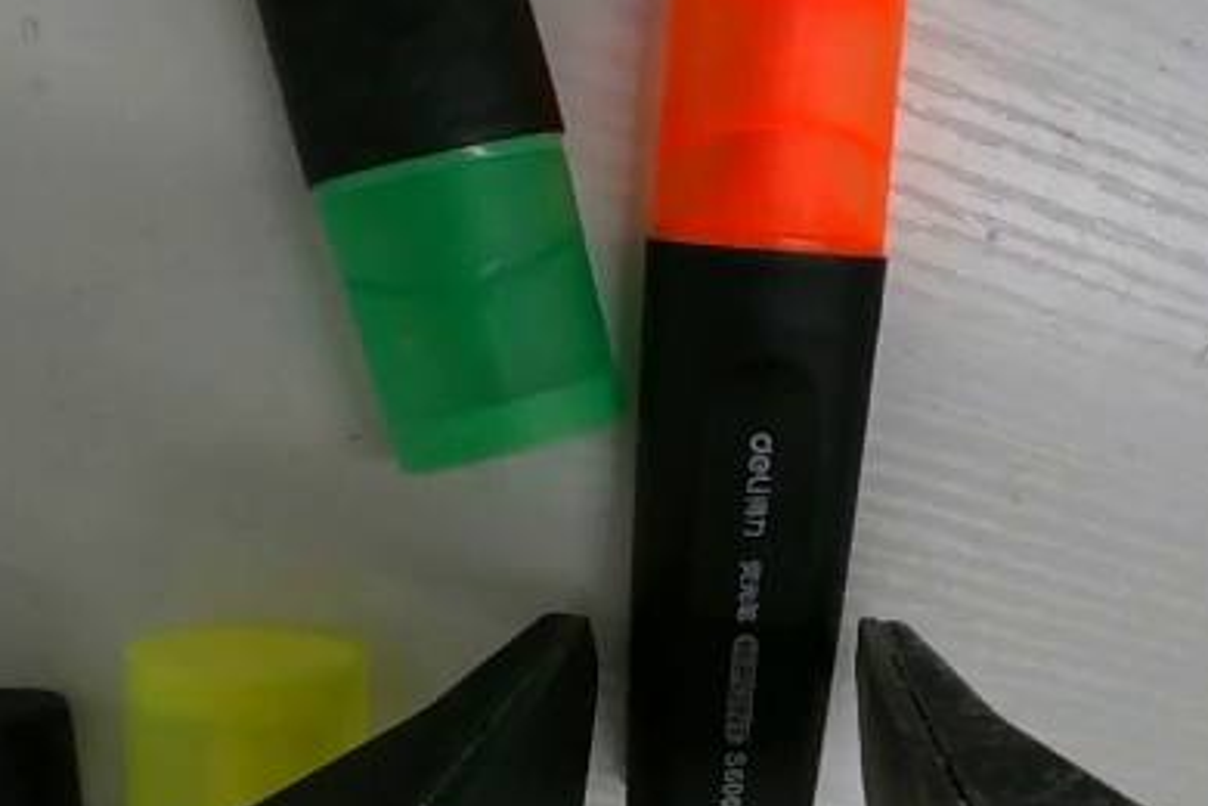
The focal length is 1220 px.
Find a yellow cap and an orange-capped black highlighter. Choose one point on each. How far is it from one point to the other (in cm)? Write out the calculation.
Yellow cap: pixel (240, 711), depth ≈ 13.3 cm
Orange-capped black highlighter: pixel (763, 314), depth ≈ 13.3 cm
Offset in the image plane ≈ 7.2 cm
Depth offset = 13.3 - 13.3 = 0.0 cm
Total distance = √(offset in the image plane² + depth offset²) = √(7.2² + 0.0²) = 7.2 cm
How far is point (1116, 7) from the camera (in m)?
0.150
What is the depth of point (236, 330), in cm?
13.8
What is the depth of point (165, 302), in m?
0.136
